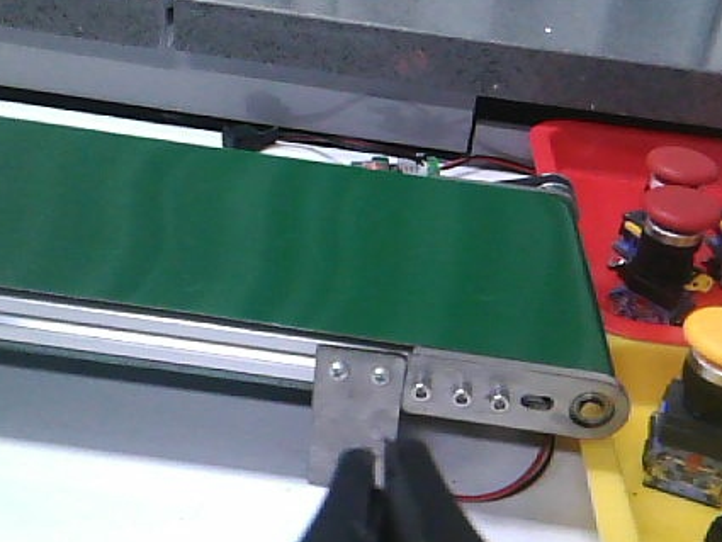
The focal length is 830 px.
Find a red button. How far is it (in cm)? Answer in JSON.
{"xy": [680, 209], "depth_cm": 40.0}
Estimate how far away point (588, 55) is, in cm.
56.1
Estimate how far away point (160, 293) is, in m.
0.313
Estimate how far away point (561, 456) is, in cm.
36.2
